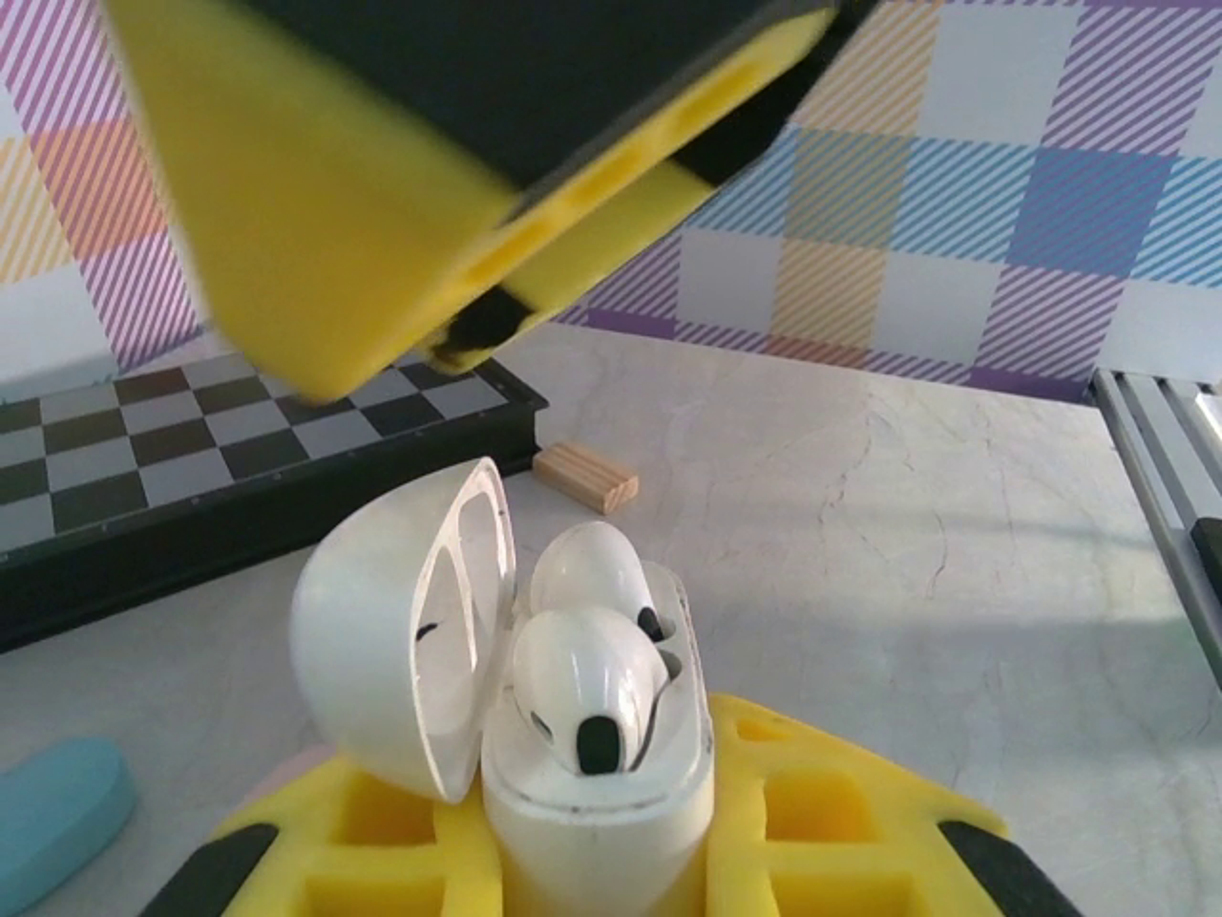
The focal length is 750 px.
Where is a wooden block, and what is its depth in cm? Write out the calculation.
Location: (575, 469)
Opposite edges: (540, 452), (631, 500)
Span in pixels = sqrt((631 - 540)^2 + (500 - 452)^2) = 103 px
Physical span: about 6.4 cm
Distance = focal length * physical span / span in pixels = 750 * 6.4 / 103 = 46.6 cm
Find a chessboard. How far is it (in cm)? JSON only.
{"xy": [149, 486], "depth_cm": 37.8}
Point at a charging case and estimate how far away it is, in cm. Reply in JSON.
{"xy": [409, 616], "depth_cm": 5.8}
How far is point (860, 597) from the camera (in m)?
0.38
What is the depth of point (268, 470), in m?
0.39
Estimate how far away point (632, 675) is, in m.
0.06
